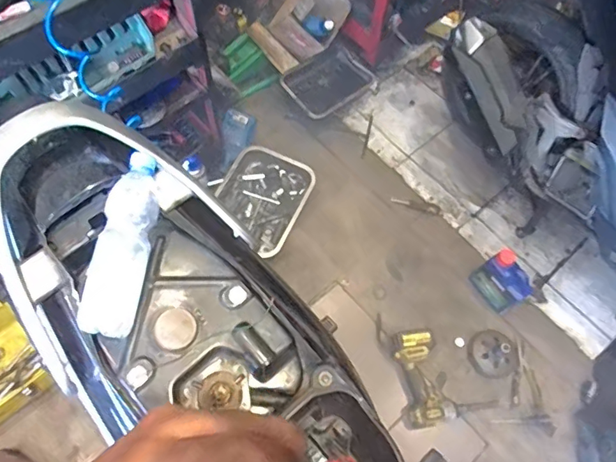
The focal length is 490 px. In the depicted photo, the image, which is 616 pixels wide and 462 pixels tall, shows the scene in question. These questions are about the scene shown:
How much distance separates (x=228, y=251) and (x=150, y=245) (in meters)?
0.118

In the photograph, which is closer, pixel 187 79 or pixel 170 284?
pixel 170 284

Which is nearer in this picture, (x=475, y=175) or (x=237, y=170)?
(x=237, y=170)

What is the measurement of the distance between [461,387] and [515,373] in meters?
0.165

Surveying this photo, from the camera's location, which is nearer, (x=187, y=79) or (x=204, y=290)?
(x=204, y=290)

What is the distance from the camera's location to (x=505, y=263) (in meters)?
1.481

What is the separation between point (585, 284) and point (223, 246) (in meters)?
1.491

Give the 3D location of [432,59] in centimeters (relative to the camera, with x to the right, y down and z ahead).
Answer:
(52.1, -72.4, 210.6)

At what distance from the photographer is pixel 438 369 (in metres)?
1.529

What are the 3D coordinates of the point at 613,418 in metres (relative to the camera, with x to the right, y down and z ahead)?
(0.893, 0.552, 1.504)

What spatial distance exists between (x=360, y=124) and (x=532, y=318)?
0.947 meters

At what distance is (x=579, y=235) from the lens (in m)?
1.832

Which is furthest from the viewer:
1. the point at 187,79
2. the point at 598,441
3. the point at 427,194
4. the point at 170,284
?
the point at 427,194

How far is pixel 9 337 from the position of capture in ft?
4.743

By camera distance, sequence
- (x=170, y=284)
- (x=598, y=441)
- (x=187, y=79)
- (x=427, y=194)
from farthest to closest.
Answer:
(x=427, y=194), (x=598, y=441), (x=187, y=79), (x=170, y=284)

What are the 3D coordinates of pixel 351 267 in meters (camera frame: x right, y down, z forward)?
(0.139, 0.117, 1.604)

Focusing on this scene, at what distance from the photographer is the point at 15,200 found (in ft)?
2.222

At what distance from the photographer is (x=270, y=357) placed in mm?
673

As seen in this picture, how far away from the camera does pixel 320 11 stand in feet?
6.001

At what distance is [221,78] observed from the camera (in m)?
1.631

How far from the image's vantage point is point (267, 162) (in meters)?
1.718

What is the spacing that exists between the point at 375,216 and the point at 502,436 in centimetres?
78.2

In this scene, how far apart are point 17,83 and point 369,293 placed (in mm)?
1122
